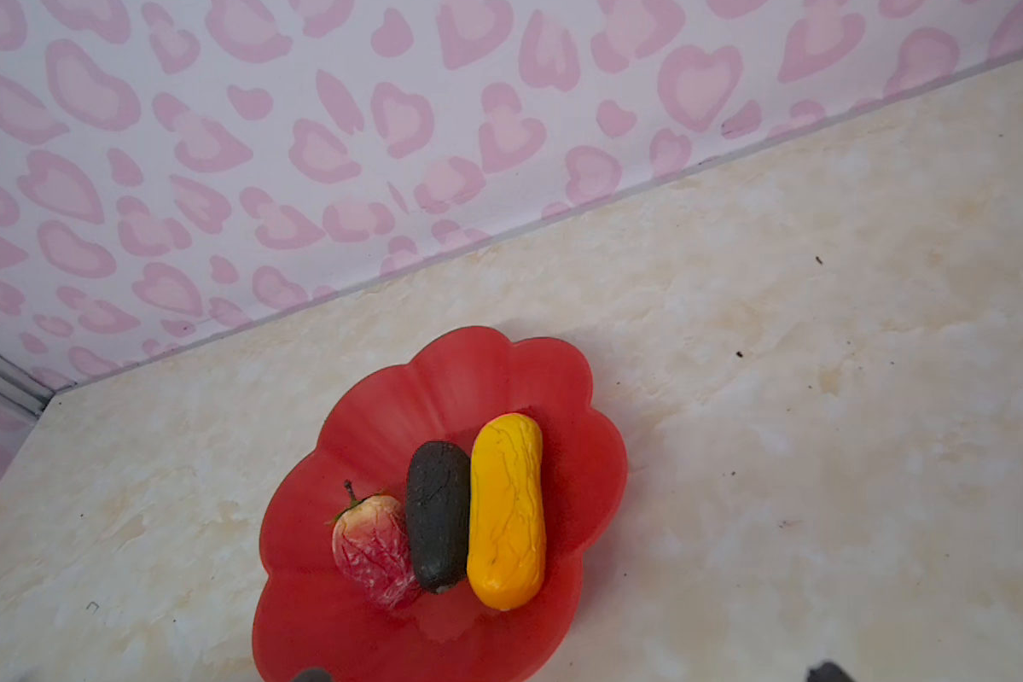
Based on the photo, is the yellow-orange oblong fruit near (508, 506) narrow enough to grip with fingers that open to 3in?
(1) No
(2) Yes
2
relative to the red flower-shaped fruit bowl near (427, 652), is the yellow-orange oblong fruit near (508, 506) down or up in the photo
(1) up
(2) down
1
